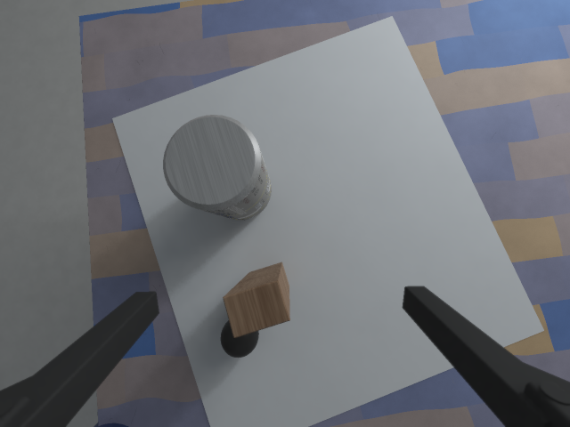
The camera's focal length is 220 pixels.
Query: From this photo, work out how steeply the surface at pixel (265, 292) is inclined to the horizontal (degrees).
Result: 0
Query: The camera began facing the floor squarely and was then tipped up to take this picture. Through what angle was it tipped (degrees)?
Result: 6
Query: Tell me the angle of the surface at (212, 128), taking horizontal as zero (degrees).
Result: 0
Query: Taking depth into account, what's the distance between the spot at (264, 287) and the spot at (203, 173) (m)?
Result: 0.093
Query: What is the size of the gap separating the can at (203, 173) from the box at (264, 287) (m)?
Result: 0.060
